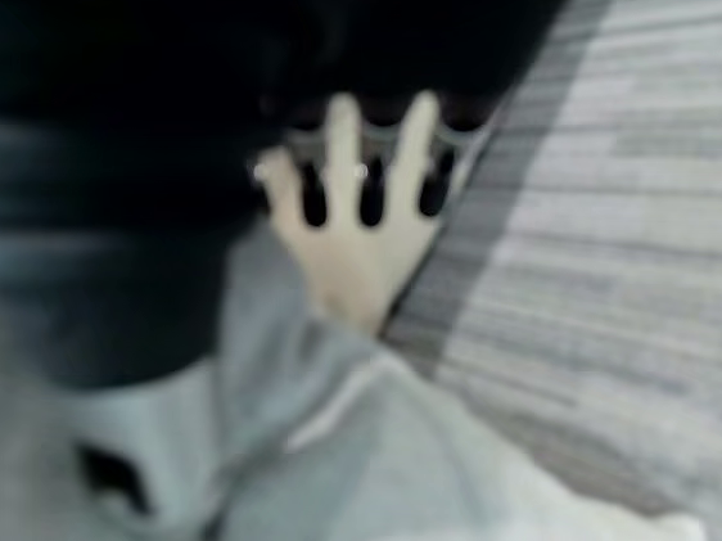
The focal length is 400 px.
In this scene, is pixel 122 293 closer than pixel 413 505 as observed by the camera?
Yes

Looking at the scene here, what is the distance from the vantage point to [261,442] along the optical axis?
13.9 centimetres

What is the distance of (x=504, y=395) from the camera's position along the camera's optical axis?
0.39m

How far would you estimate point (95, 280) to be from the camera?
2.65 inches

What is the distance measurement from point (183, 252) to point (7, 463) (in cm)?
8.7

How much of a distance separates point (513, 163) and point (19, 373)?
553 mm

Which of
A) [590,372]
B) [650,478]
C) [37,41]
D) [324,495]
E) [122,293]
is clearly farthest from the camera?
[590,372]

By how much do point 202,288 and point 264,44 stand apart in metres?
0.05

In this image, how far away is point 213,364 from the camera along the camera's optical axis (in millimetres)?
112

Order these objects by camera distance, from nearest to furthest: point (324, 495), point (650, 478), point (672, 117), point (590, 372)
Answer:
point (324, 495), point (650, 478), point (590, 372), point (672, 117)

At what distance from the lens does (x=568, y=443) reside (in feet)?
1.12

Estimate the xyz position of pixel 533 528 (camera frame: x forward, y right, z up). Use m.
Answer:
(0.150, 0.064, -0.096)

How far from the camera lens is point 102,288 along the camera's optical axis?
6.8cm

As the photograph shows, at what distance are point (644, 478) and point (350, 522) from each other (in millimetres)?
292

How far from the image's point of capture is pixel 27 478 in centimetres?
10.4

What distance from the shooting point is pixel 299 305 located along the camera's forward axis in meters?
0.17

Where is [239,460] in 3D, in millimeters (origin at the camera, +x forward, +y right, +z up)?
(134, -41, -64)

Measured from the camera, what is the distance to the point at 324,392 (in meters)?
0.15

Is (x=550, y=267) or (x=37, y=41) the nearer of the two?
(x=37, y=41)

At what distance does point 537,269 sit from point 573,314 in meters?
0.07

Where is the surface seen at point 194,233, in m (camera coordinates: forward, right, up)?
(0.071, -0.029, 0.006)

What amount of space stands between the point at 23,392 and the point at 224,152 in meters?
0.10

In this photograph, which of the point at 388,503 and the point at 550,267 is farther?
the point at 550,267
